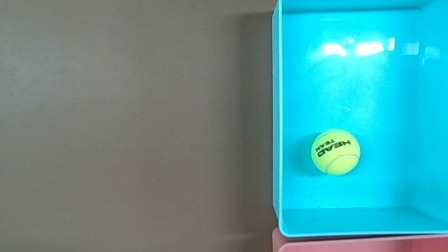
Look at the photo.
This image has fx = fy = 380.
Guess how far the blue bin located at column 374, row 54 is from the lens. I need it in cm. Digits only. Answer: 56.3
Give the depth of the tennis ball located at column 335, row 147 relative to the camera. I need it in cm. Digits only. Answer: 51.8
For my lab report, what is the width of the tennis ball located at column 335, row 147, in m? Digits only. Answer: 0.063
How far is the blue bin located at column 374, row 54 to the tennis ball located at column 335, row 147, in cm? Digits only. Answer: 16.5
